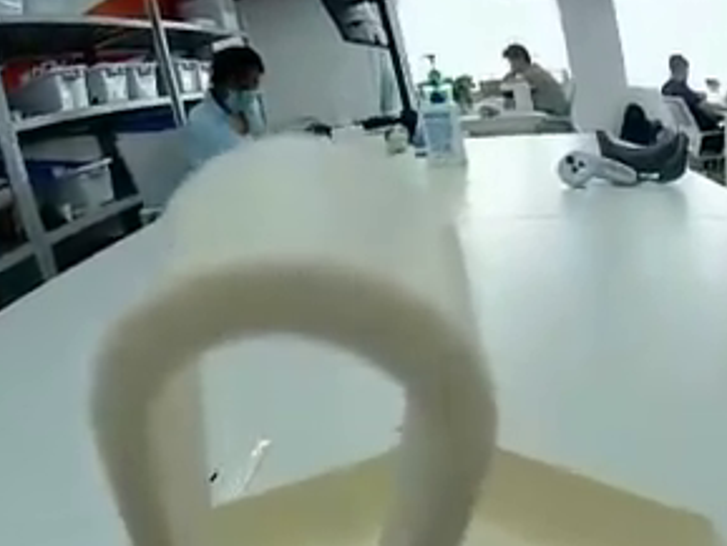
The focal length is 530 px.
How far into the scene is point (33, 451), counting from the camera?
0.29m
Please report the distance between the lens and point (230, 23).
4.19m
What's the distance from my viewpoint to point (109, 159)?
2.68m
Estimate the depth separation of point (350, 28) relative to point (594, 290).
1.42m
